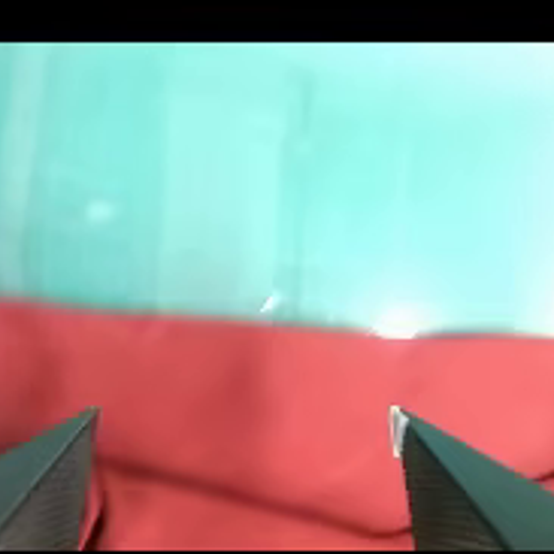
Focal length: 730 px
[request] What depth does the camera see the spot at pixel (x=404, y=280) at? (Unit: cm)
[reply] 33.5 cm
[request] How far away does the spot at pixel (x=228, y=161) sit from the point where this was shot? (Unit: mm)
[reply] 296 mm
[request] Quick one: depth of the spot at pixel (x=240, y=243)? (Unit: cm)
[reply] 29.7 cm
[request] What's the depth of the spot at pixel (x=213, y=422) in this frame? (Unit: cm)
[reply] 28.7 cm
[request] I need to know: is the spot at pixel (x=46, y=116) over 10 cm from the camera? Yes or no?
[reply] yes
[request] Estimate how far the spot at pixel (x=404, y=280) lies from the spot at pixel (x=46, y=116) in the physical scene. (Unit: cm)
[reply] 17.0 cm
